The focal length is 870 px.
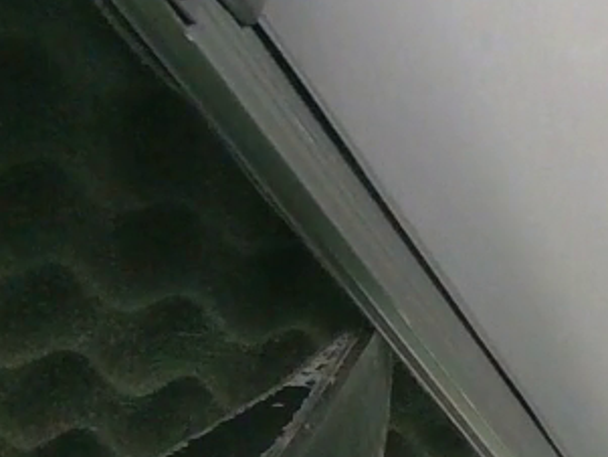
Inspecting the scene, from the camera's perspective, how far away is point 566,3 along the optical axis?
0.790ft

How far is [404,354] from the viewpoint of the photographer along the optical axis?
0.14 metres

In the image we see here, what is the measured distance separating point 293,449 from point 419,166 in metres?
0.23

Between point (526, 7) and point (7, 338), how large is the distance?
170 millimetres

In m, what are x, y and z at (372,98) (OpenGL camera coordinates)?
(0.026, 0.048, -0.322)

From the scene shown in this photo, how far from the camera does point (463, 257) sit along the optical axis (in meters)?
0.31

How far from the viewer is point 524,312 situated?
0.951 feet

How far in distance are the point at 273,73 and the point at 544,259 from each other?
17.0 cm

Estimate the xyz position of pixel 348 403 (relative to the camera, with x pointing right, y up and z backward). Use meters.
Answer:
(0.006, -0.022, -0.111)

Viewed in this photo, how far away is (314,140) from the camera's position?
13.6 centimetres

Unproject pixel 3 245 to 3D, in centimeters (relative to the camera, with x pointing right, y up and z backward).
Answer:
(-4.4, -0.3, -14.6)

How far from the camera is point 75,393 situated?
0.541 feet

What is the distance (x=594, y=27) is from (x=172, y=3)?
162 mm

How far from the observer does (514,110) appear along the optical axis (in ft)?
0.88

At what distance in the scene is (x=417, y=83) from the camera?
0.30 m

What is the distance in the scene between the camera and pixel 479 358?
0.534ft
